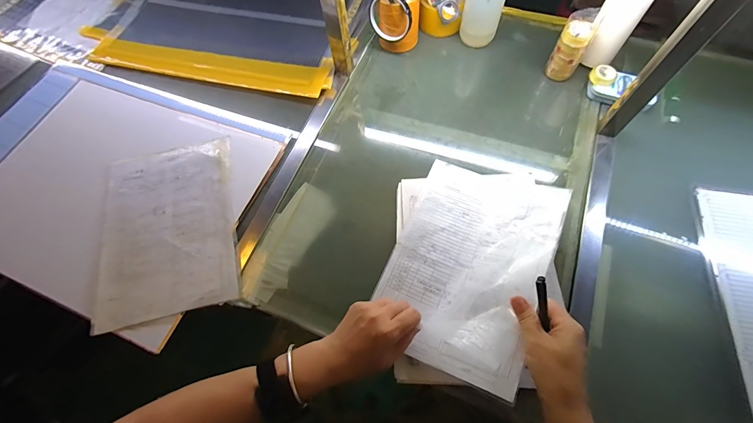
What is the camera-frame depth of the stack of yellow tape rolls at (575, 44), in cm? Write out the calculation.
Edges: (591, 7), (553, 80)
Physical size across the line of sight: about 15.2 cm
Size in the image = sqrt((591 - 553)^2 + (80 - 7)^2) = 82 px
Focal length: about 320 px
Depth = focal length * physical size / size in the image = 320 * 15.2 / 82 = 59.3 cm
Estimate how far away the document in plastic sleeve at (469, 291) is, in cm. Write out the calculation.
Edges: (503, 173), (454, 383)
Physical size across the line of sight: about 30.9 cm
Size in the image = sqrt((503 - 454)^2 + (383 - 173)^2) = 216 px
Depth = focal length * physical size / size in the image = 320 * 30.9 / 216 = 45.8 cm
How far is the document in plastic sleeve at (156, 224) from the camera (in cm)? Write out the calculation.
Edges: (227, 138), (92, 334)
Physical size across the line of sight: about 39.4 cm
Size in the image = sqrt((227 - 92)^2 + (334 - 138)^2) = 238 px
Depth = focal length * physical size / size in the image = 320 * 39.4 / 238 = 53.0 cm
